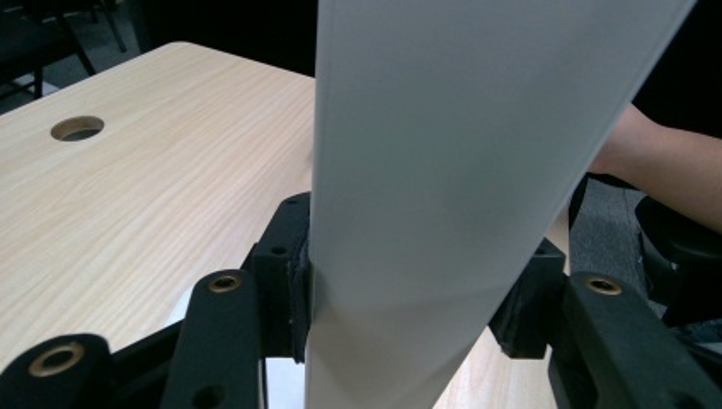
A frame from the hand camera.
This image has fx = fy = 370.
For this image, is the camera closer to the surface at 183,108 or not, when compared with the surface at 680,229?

No

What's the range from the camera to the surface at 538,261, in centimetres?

7.9

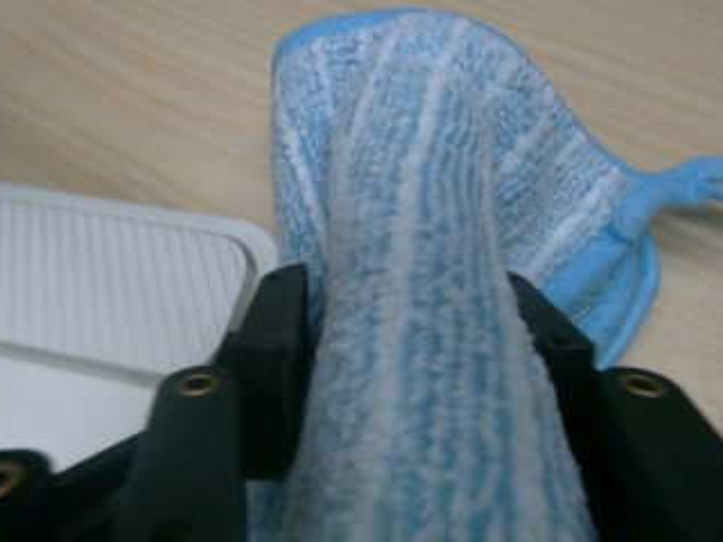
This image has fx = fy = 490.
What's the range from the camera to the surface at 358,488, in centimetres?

5.0

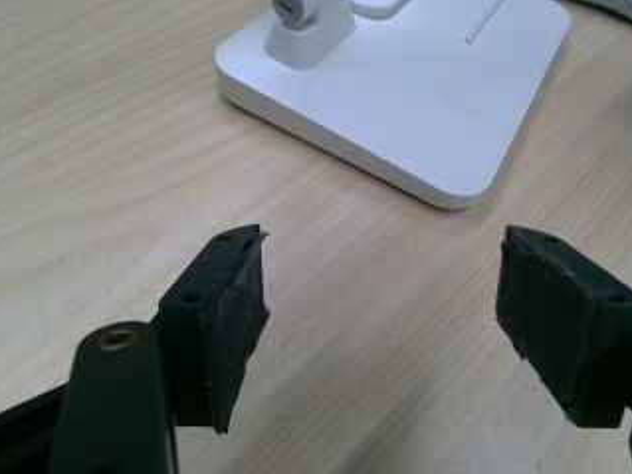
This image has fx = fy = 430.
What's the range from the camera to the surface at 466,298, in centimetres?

14.1

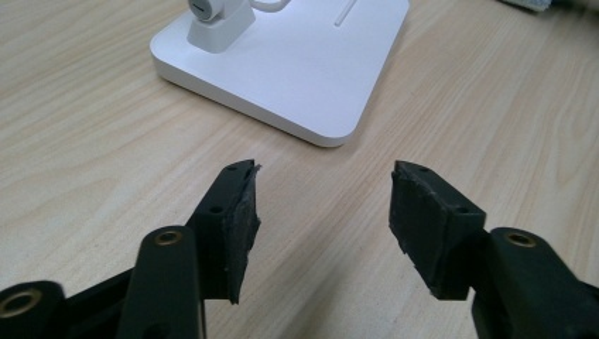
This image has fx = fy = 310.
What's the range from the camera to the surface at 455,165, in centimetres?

17.1

